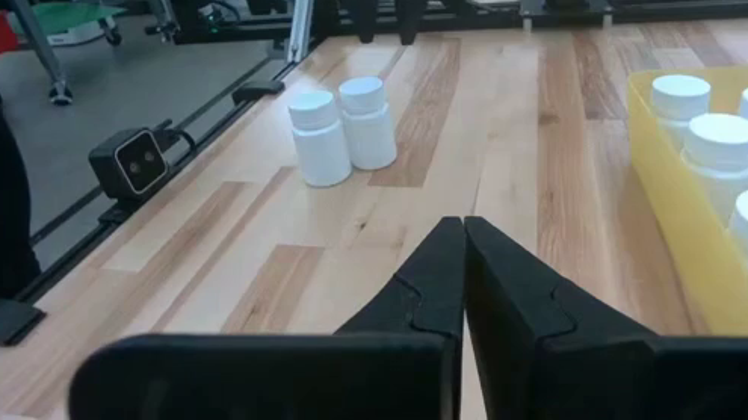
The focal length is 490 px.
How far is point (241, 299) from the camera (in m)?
0.30
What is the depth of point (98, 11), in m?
3.36
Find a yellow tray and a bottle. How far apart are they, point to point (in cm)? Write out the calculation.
Yellow tray: pixel (724, 292), depth ≈ 21.8 cm
Bottle: pixel (325, 168), depth ≈ 39.2 cm
Difference across the image ≈ 21.7 cm
Depth difference = 39.2 − 21.8 = 17.4 cm
Straight-line distance = √(difference across the image² + depth difference²) = √(21.7² + 17.4²) = 27.8 cm
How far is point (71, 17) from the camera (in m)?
3.20
